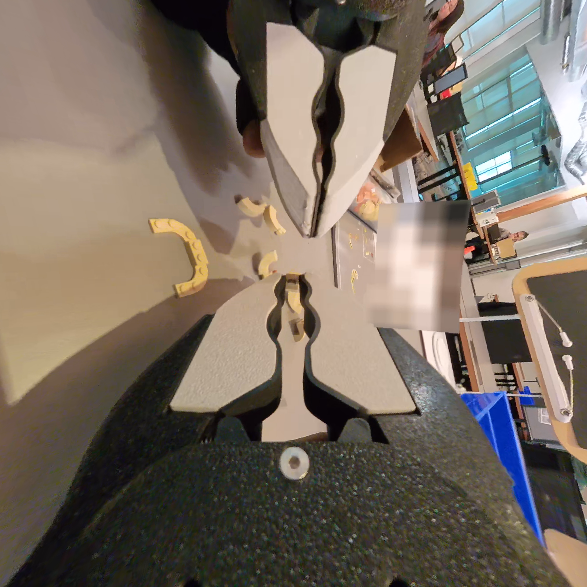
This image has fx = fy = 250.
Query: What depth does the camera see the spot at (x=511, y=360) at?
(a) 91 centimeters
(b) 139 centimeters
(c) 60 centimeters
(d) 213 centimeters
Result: d
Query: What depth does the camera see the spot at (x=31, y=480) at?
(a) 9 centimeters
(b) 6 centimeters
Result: a
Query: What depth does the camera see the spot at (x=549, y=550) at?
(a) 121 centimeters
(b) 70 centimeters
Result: a
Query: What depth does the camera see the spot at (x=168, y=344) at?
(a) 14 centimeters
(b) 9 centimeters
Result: a
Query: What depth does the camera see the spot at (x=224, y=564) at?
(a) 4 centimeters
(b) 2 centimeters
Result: a
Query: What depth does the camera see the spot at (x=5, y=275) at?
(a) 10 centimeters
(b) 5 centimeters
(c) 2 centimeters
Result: a
